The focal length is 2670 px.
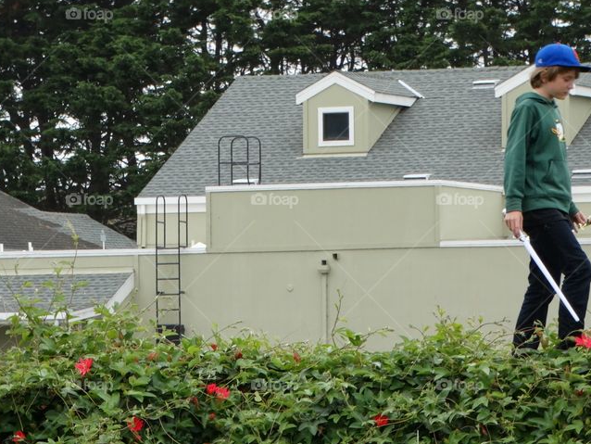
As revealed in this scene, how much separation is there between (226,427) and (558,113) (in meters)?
3.43

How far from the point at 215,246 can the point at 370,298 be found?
3.24 meters

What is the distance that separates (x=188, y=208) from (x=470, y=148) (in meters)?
6.30

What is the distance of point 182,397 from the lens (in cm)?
1293

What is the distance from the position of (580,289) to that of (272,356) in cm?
176

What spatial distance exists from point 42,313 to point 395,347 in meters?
1.90

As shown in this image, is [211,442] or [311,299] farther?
[311,299]

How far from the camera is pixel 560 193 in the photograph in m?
14.6

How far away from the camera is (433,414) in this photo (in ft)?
40.5

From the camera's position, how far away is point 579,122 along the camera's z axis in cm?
5844

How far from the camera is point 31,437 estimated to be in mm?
12845

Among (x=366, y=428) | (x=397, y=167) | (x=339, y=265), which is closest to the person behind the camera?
(x=366, y=428)

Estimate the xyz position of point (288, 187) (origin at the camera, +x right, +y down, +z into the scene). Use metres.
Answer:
(-0.12, -0.61, 47.52)

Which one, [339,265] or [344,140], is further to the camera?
[344,140]

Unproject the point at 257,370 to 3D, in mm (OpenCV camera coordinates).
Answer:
(-192, 739, 13279)

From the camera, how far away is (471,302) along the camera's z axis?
1842 inches

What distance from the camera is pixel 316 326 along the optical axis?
48115 millimetres

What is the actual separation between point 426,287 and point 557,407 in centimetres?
3460

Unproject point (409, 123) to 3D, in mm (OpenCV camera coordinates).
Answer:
(2616, -2245, 61048)

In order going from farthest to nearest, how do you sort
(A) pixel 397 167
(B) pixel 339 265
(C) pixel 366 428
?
(A) pixel 397 167, (B) pixel 339 265, (C) pixel 366 428

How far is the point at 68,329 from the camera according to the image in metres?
13.9

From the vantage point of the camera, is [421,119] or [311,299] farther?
[421,119]

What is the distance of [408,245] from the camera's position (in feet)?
154
